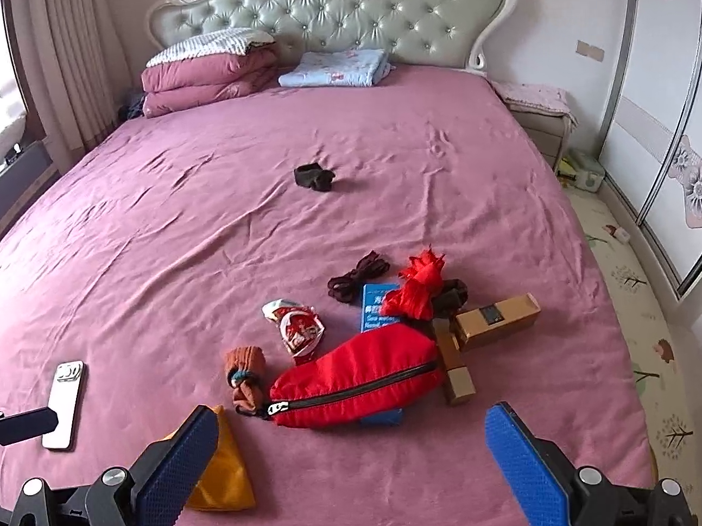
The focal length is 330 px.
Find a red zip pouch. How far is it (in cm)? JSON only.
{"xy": [388, 366], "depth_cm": 34.6}
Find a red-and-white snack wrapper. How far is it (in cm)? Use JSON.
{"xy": [298, 322], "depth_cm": 42.3}
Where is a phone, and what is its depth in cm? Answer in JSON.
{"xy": [69, 373], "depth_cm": 39.9}
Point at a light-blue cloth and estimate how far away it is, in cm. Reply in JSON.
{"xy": [355, 67], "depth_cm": 122.5}
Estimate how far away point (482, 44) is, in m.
1.268
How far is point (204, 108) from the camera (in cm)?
119.2
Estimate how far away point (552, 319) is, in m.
0.437
